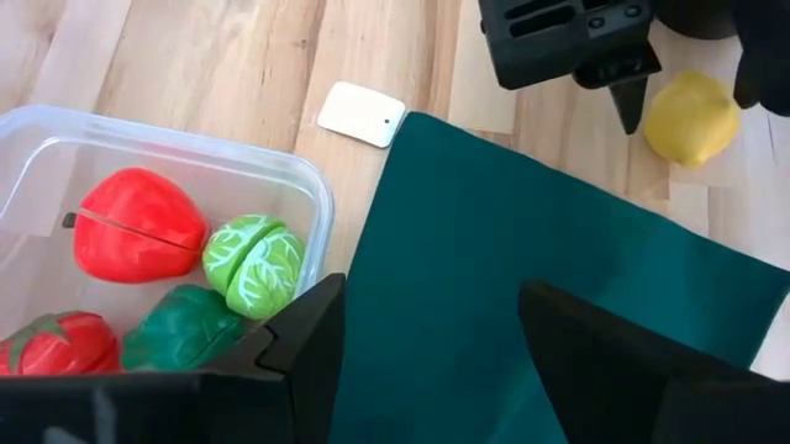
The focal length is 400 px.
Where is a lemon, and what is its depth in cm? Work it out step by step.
Location: (691, 117)
Edge pixels: (665, 88), (717, 153)
Apparent size = √((717 - 665)² + (153 - 88)²) = 83 px
Physical size ≈ 4.7 cm
Depth = focal length × physical size / apparent size = 400 × 4.7 / 83 = 22.7 cm
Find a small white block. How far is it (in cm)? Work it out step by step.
Location: (362, 114)
Edge pixels: (325, 101), (398, 126)
Apparent size = √((398 - 325)² + (126 - 101)²) = 77 px
Physical size ≈ 5.0 cm
Depth = focal length × physical size / apparent size = 400 × 5.0 / 77 = 26.0 cm
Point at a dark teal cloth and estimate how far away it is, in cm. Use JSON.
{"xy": [531, 247], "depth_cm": 23.1}
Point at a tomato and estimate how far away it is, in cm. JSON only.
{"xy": [56, 343], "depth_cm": 18.1}
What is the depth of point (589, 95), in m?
0.26
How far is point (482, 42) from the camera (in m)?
0.27
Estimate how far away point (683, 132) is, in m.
0.22
